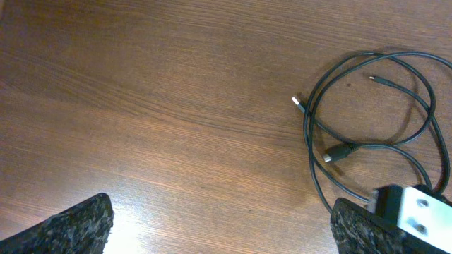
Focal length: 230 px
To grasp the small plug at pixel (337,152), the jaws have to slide right.
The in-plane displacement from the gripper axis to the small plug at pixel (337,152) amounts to 16.7 centimetres right and 11.2 centimetres down.
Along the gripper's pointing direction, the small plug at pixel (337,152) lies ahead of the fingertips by 22.1 centimetres.
